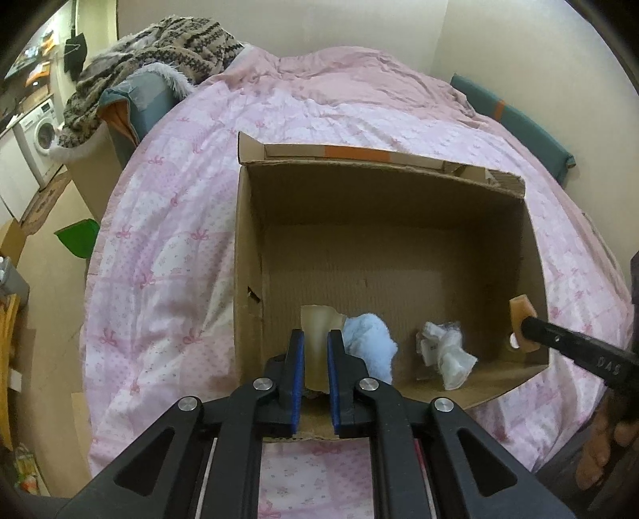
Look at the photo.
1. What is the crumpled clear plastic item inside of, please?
An open cardboard box
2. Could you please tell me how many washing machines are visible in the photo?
There is one washing machine visible.
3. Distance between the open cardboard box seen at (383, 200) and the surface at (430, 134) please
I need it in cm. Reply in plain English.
The actual distance between the open cardboard box seen at (383, 200) and the surface at (430, 134) is close to 59.4cm.
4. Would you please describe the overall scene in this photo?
A cardboard box with a few small items inside sits on a bed with a pink patterned cover, and black gripper jaws reach in from the bottom edge. Another black tool, with a hand near it, comes in from the right. On the left, past the bed, there is a floor with various household items and a white washing machine in the background.
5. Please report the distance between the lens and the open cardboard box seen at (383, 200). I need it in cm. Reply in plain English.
The picture puts the open cardboard box seen at (383, 200) at a depth of 21.3cm.
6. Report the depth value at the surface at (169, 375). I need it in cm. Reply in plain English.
The distance between the camera and the surface at (169, 375) comes out to 19.0cm.
